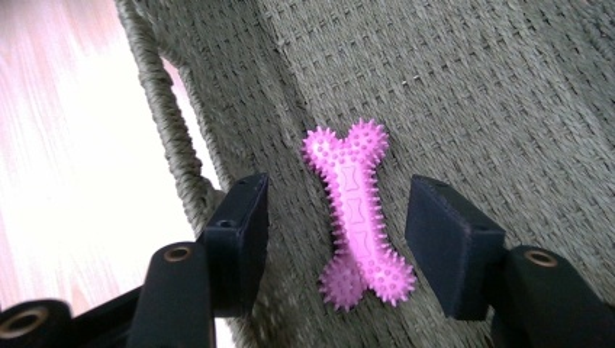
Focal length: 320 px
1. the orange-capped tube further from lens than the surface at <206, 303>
no orange-capped tube in this image
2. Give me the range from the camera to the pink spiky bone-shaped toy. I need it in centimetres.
around 19.2 centimeters
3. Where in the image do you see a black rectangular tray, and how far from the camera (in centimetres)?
no black rectangular tray in view
